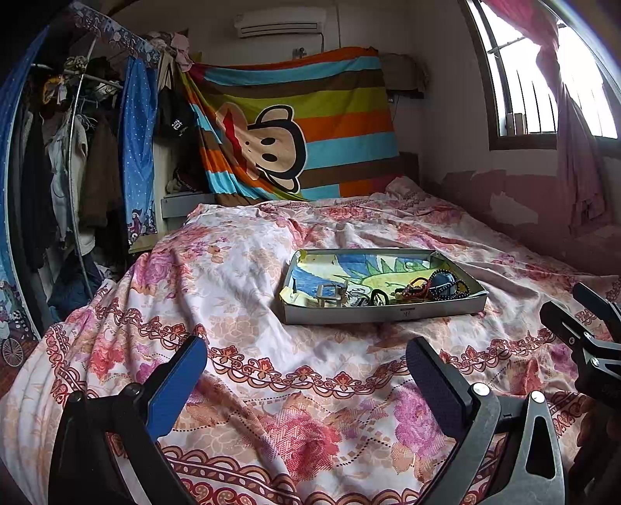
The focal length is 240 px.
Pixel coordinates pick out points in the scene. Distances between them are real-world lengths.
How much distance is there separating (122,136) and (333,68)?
155.4 cm

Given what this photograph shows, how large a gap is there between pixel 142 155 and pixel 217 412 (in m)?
1.261

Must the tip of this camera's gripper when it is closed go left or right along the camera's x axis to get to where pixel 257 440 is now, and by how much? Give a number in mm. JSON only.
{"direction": "left", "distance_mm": 38}

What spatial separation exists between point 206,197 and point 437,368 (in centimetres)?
141.9

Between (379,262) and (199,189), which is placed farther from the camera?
(199,189)

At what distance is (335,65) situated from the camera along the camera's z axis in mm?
1347

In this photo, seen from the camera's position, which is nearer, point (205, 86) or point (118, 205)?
point (118, 205)

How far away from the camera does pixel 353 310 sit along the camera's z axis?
0.332 m

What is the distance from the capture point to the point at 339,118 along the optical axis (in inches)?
59.51

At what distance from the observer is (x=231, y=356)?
0.260 meters

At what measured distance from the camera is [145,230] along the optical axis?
3.611ft

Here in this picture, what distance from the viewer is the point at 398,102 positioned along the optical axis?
1563 mm

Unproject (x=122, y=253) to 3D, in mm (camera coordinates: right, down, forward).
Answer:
(-985, -93, 991)

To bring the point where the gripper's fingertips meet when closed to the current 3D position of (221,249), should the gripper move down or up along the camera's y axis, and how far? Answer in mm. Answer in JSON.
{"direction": "up", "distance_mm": 82}

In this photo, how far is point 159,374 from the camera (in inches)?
2.80

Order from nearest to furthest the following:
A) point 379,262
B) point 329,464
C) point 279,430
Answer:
1. point 329,464
2. point 279,430
3. point 379,262

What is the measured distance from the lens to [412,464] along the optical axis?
13.6 centimetres

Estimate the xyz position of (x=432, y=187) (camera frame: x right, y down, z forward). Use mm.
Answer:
(1008, -667, 1649)

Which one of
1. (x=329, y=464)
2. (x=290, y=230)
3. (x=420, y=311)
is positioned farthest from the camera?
(x=290, y=230)

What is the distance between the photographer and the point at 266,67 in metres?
1.247

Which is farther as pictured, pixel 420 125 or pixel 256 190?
pixel 420 125

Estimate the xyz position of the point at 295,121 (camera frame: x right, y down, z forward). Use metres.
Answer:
(-0.084, -1.061, 1.454)

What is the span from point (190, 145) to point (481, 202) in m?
1.824

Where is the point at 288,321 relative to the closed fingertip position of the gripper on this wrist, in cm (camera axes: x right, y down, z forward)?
(-2.7, 3.9, 21.6)

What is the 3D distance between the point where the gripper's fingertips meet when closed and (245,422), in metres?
0.108

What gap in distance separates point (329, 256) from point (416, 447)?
1.484 ft

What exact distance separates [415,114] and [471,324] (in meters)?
2.057
